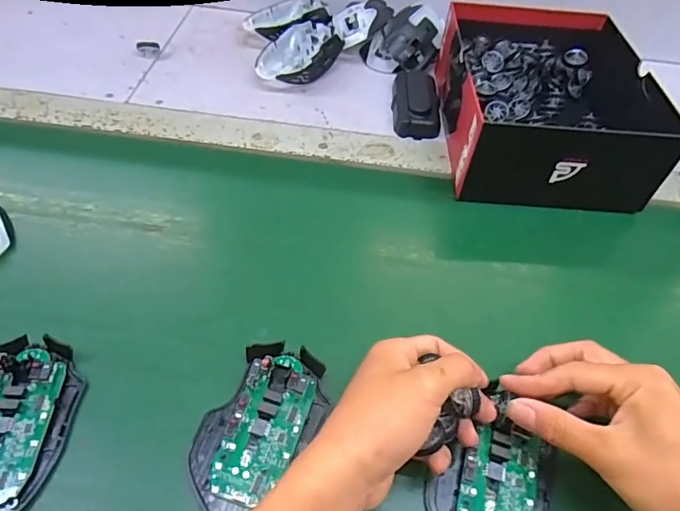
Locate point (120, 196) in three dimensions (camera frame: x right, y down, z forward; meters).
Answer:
(-0.203, -0.055, 0.450)

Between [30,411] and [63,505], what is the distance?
0.209 feet

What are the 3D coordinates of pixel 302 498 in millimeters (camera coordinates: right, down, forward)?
(-18, 117, 235)

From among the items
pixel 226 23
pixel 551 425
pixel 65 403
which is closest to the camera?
pixel 551 425

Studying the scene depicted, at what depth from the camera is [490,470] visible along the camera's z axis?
31.2 centimetres

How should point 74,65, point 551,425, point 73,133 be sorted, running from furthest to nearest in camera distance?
point 74,65 > point 73,133 > point 551,425

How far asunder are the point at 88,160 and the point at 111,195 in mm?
56

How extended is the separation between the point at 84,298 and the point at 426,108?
0.387 m

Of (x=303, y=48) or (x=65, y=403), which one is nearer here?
(x=65, y=403)

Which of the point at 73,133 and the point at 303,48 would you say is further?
the point at 303,48

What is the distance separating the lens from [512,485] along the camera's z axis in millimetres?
308

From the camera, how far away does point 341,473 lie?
246mm

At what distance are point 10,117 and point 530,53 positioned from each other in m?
0.588

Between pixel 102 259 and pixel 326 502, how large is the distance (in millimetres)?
284

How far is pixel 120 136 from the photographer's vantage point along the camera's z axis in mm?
503

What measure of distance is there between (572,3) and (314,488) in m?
0.700

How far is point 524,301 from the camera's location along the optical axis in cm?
65.8

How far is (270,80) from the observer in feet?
1.865

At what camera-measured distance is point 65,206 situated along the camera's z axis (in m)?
0.440

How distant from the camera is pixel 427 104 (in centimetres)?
54.0

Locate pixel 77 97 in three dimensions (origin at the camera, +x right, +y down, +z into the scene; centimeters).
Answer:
(-29.2, -17.6, 54.3)

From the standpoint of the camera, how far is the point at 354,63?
62.9 centimetres

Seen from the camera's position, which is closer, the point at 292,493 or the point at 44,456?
the point at 292,493
